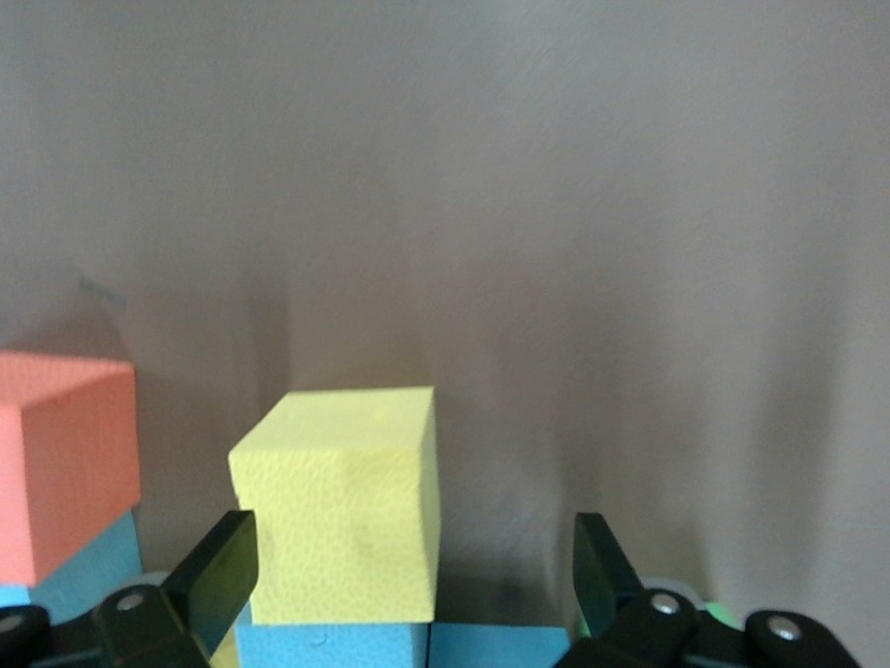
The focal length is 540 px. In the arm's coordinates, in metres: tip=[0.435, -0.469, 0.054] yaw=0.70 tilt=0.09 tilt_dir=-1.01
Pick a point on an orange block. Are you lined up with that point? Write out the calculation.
Orange block: pixel (61, 480)
Where the gripper would land: (415, 543)
Offset right in the picture ≈ -0.124 m
Offset up in the picture ≈ 0.011 m
Picture right, in the arm's axes = (cos(yaw), sin(yaw)) = (cos(0.70), sin(0.70)) = (0.765, 0.644)
Picture up, in the arm's axes = (-sin(yaw), cos(yaw)) = (-0.644, 0.765)
Move = offset right × picture right + offset up × picture up = -0.124 × (0.765, 0.644) + 0.011 × (-0.644, 0.765) = (-0.102, -0.071) m
New position = tip + move = (0.435, -0.469) + (-0.102, -0.071) = (0.333, -0.540) m
Distance to move = √((-0.102)² + (-0.071)²) = 0.124 m
Lined up (within 0.02 m)? 0.124 ≥ 0.02, so no
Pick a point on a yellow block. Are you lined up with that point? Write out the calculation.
Yellow block: pixel (340, 501)
Where the gripper would land: (415, 543)
Offset right in the picture ≈ -0.022 m
Offset up in the picture ≈ 0.014 m
Picture right, in the arm's axes = (cos(yaw), sin(yaw)) = (cos(0.70), sin(0.70)) = (0.765, 0.644)
Picture up, in the arm's axes = (-sin(yaw), cos(yaw)) = (-0.644, 0.765)
Move = offset right × picture right + offset up × picture up = -0.022 × (0.765, 0.644) + 0.014 × (-0.644, 0.765) = (-0.026, -0.003) m
New position = tip + move = (0.435, -0.469) + (-0.026, -0.003) = (0.409, -0.472) m
Distance to move = √((-0.026)² + (-0.003)²) = 0.026 m
Lined up (within 0.02 m)? 0.026 ≥ 0.02, so no
